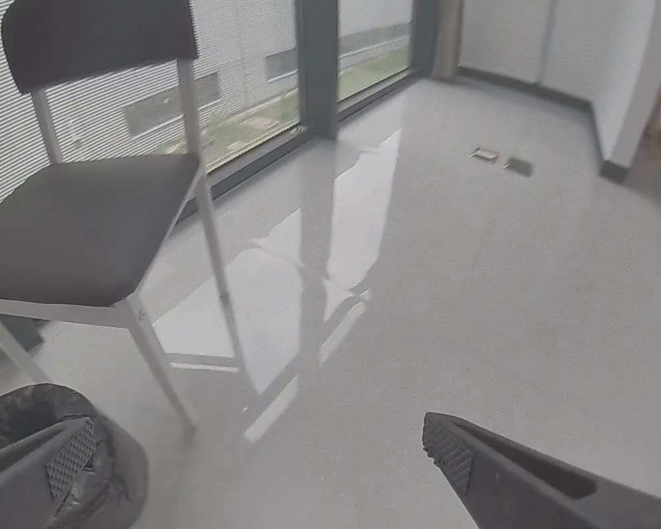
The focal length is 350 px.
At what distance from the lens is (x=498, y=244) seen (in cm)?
108.0

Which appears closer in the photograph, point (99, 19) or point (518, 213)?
point (99, 19)

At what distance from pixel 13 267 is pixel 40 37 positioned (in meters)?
0.429

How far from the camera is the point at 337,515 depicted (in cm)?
53.7

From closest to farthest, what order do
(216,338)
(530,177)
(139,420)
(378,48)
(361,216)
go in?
(139,420)
(216,338)
(361,216)
(530,177)
(378,48)

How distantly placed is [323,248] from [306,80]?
94.7 centimetres

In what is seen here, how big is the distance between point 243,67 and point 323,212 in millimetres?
655

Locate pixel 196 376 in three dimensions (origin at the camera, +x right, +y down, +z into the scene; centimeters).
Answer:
(-28.6, 24.8, 69.6)

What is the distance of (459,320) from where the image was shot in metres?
0.867

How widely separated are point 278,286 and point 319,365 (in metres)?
0.247

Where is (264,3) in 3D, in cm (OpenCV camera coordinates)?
(-21.2, -101.7, 112.1)

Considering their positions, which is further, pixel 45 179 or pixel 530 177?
pixel 530 177

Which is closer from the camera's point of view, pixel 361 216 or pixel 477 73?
pixel 361 216

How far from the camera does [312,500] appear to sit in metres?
0.552

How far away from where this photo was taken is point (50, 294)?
31.9 cm

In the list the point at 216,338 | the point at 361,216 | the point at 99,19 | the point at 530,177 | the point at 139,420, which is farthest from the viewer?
the point at 530,177

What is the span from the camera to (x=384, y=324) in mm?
843

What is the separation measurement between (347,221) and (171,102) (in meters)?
0.699

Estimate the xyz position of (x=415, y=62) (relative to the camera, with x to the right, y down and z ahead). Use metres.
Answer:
(0.708, -1.529, 2.453)

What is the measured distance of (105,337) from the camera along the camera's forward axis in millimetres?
727

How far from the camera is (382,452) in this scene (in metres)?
0.629

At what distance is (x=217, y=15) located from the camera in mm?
974
